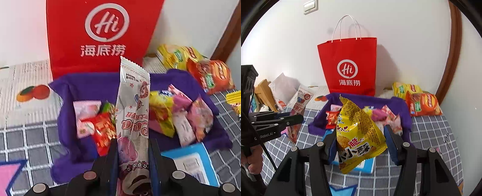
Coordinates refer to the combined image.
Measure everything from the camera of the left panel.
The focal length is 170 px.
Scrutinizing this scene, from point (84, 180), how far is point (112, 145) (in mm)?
35

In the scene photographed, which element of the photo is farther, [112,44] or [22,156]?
[112,44]

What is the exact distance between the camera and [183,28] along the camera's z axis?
0.520m

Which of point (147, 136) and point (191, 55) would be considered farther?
point (191, 55)

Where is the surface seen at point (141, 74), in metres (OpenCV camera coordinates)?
(0.016, -0.018, 0.124)

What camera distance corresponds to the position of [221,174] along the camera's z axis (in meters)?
0.281

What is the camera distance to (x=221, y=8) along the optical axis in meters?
0.490

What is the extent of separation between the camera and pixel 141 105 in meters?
0.119

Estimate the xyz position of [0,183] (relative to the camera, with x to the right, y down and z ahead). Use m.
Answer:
(-0.210, 0.142, 0.202)

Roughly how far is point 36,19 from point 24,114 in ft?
0.745

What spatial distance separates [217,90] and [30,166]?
0.520m

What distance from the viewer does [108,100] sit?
0.365 metres

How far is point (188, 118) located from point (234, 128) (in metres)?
0.181

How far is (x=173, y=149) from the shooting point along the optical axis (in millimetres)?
309

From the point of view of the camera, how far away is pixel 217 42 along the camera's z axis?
63.7cm

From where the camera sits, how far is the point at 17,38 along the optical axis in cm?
34.8

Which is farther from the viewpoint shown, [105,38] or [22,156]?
[105,38]

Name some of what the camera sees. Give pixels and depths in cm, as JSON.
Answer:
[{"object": "purple cloth", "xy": [70, 102], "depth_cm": 31.4}, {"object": "pink stick pack", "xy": [133, 129], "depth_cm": 11.0}, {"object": "bed", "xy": [33, 146], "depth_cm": 26.2}]
